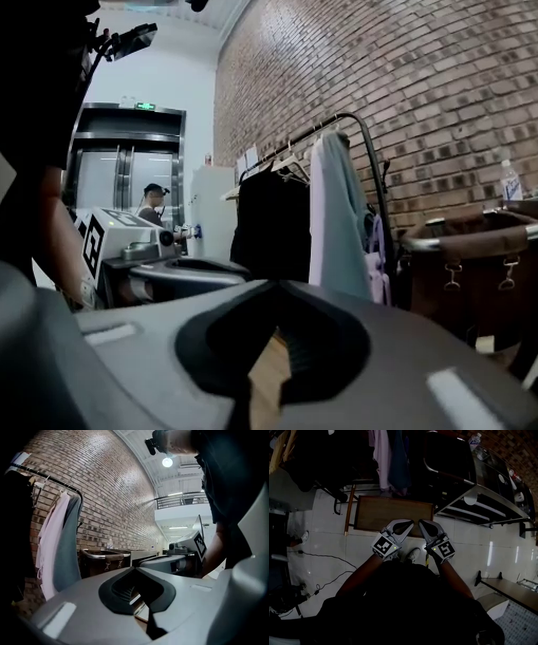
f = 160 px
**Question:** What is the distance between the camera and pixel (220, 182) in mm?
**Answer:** Roughly 1820 mm.

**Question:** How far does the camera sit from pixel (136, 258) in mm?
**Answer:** Roughly 136 mm.

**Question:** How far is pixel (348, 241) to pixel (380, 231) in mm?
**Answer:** Roughly 205 mm.

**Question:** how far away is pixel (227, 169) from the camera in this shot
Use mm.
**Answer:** Roughly 1881 mm.

